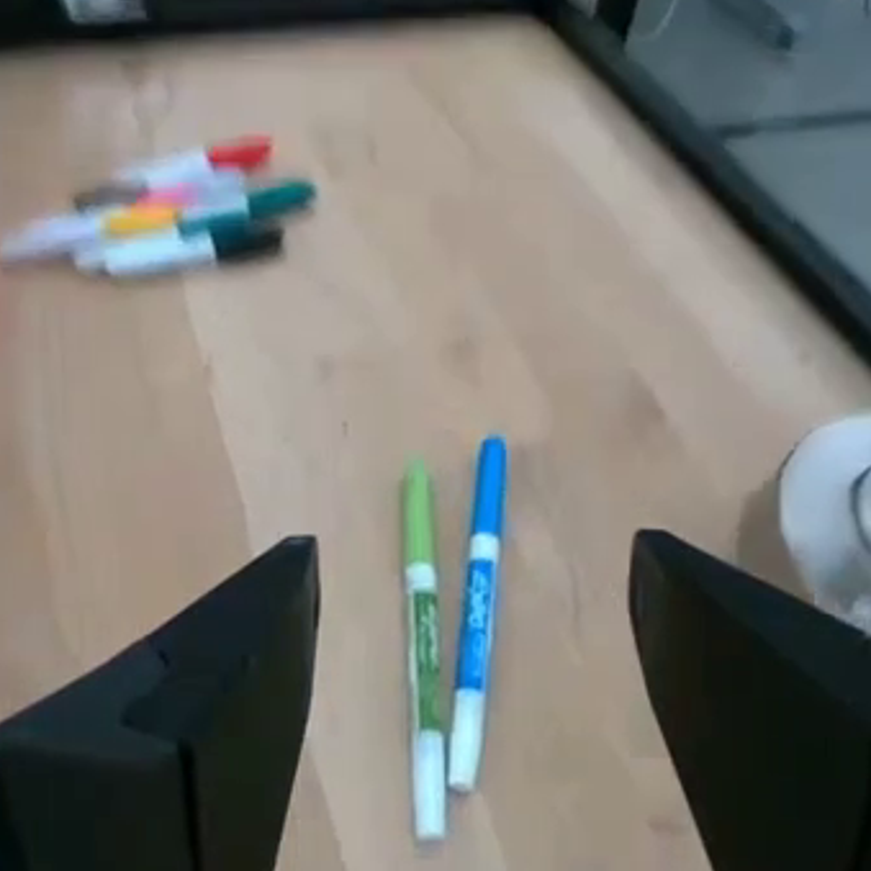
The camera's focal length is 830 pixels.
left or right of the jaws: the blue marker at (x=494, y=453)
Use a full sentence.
In this image, the blue marker at (x=494, y=453) sits on the gripper's right.
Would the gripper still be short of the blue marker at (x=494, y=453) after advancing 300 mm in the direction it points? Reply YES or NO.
NO
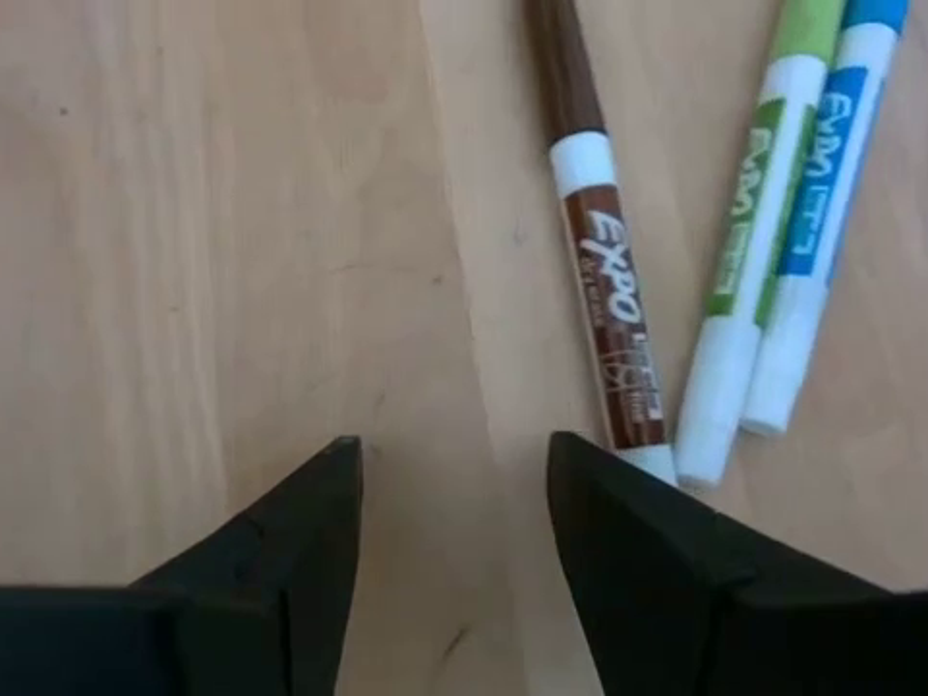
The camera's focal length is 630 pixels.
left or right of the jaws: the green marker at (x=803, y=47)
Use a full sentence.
In this image, the green marker at (x=803, y=47) sits on the gripper's right.
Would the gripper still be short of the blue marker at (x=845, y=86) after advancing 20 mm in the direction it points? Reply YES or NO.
YES
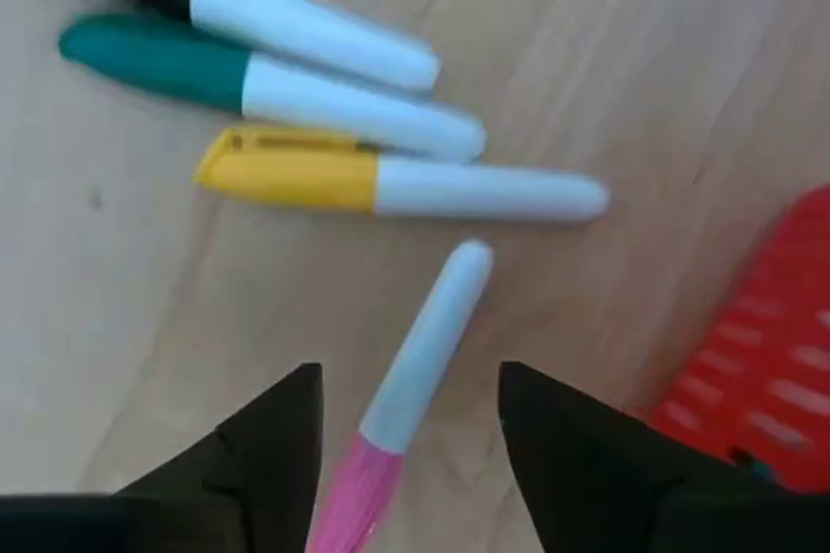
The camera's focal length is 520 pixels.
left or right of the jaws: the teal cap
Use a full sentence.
In this image, the teal cap sits on the gripper's left.
